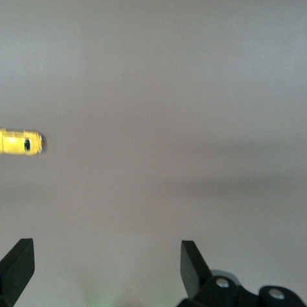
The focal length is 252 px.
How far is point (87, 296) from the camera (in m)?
0.625
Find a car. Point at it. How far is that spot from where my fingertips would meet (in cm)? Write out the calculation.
Where the fingertips would meet: pixel (109, 245), depth ~ 16.4 cm
Car: pixel (15, 142), depth ~ 49.7 cm
Forward = object depth - fingertip depth = 49.7 - 16.4 = 33.3 cm
Right of the fingertips ~ -20.8 cm
Down from the fingertips ~ -8.4 cm
Straight-line distance = sqrt(forward**2 + right**2 + down**2) = sqrt(33.3**2 + (-20.8)**2 + (-8.4)**2) = 40.2 cm
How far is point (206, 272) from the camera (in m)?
0.115
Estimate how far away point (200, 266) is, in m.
0.118
